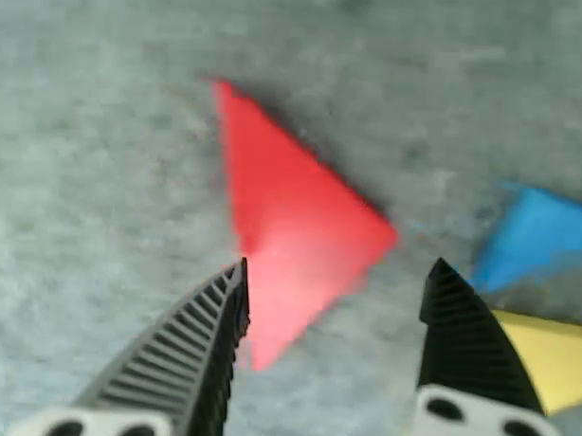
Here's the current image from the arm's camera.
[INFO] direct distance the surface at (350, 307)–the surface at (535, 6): 9.8 centimeters.
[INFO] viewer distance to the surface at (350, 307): 14.1 centimeters.
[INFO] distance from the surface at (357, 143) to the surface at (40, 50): 9.8 centimeters.
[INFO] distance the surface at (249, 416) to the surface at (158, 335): 8.7 centimeters.
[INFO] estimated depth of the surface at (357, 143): 12.8 centimeters.
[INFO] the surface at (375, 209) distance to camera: 13.6 centimeters.
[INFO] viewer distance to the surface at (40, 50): 12.6 centimeters.
